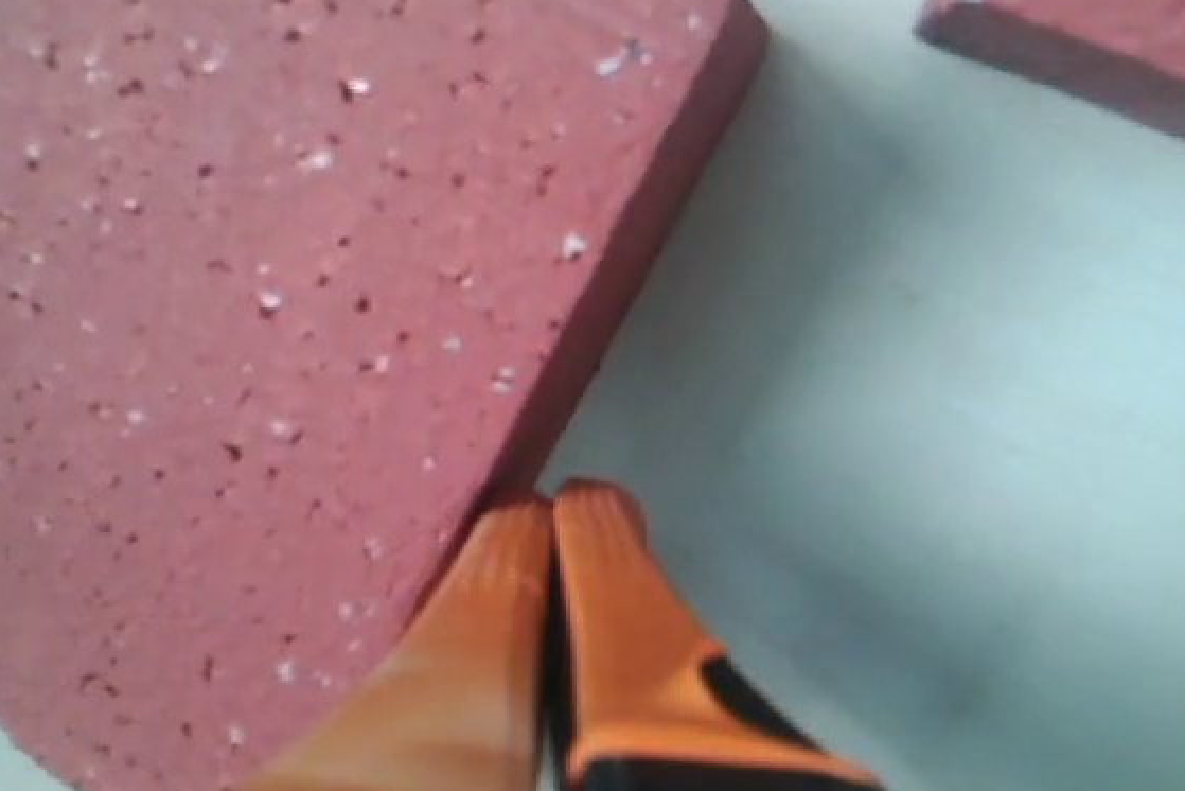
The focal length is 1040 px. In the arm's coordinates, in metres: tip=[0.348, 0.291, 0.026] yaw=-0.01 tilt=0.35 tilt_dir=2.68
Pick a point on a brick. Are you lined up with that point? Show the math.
Brick: pixel (304, 132)
Spot straight below the gripper: (630, 455)
Offset right in the picture ≈ -0.026 m
Offset up in the picture ≈ 0.048 m
Picture right, in the arm's axes = (cos(yaw), sin(yaw)) = (cos(-0.01), sin(-0.01)) = (1.000, -0.010)
Picture up, in the arm's axes = (-sin(yaw), cos(yaw)) = (0.010, 1.000)
Move = offset right × picture right + offset up × picture up = -0.026 × (1.000, -0.010) + 0.048 × (0.010, 1.000) = (-0.026, 0.048) m
Goal = tip + move = (0.348, 0.291) + (-0.026, 0.048) = (0.322, 0.339) m
Length of the move = √((-0.026)² + 0.048²) = 0.055 m
Lined up (within 0.02 m)? 0.055 ≥ 0.02, so no
